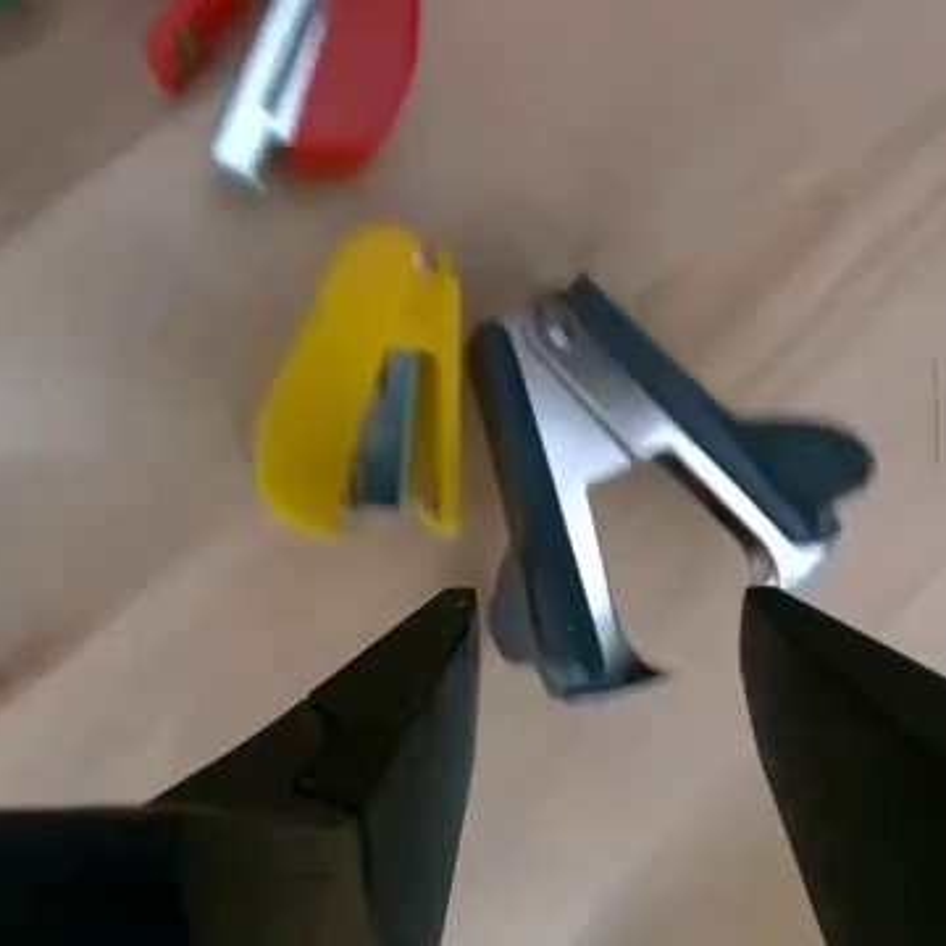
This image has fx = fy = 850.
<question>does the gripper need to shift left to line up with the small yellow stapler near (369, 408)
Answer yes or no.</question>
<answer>Yes</answer>
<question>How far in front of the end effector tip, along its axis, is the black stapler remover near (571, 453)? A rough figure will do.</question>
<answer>Approximately 1cm.</answer>
